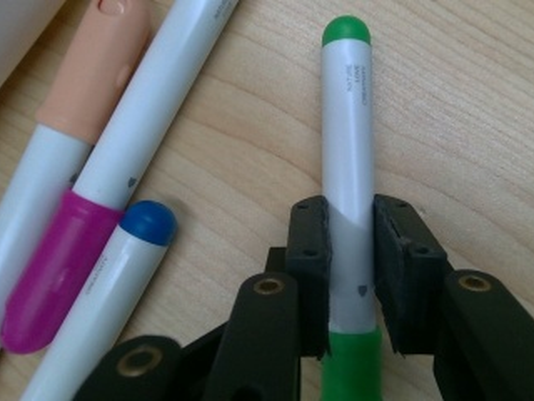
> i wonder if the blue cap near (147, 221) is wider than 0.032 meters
No.
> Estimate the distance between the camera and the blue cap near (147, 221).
0.10 meters.
